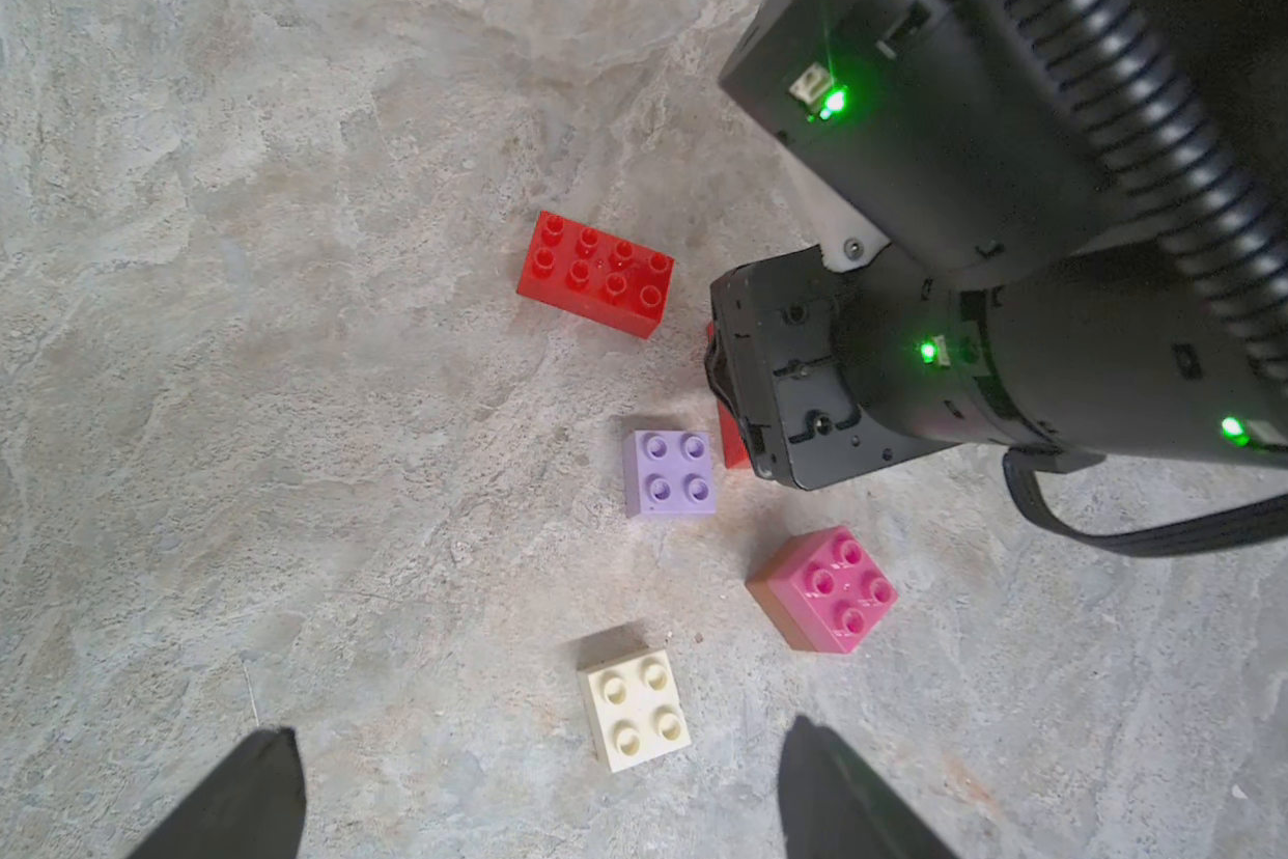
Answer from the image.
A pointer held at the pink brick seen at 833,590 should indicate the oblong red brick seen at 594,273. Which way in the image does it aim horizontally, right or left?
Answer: left
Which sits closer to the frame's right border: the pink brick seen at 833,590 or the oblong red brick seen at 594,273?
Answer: the pink brick
